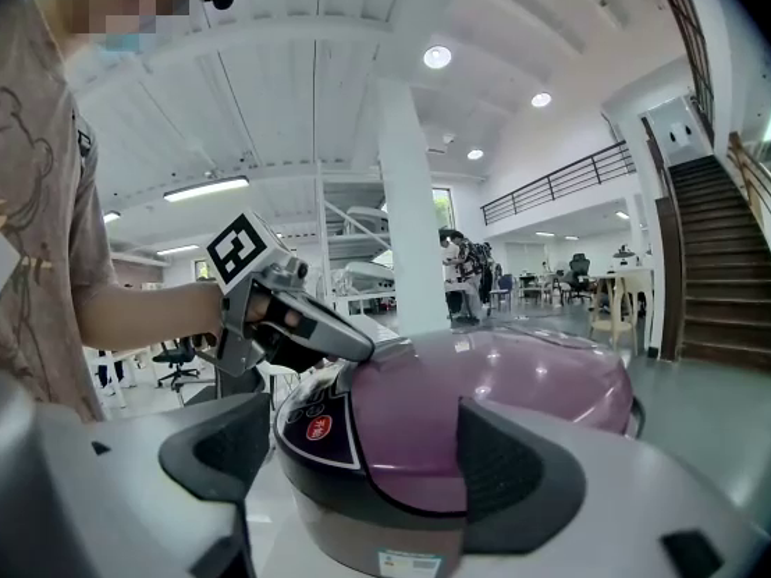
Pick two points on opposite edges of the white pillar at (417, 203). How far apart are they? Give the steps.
Real size ≈ 29.6 cm
Edges: (388, 207), (434, 202)
Size in pixels = √((434 − 388)² + (207 − 202)²) = 46 px
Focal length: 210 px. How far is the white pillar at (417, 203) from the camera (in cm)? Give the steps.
Depth = focal length × real size ÷ size in pixels = 210 × 29.6 ÷ 46 = 135.1 cm
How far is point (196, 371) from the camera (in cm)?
269.3
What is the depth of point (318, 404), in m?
0.166
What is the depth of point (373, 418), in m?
0.131
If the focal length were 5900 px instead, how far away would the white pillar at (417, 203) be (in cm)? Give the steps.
Depth = focal length × real size ÷ size in pixels = 5900 × 29.6 ÷ 46 = 3796.5 cm
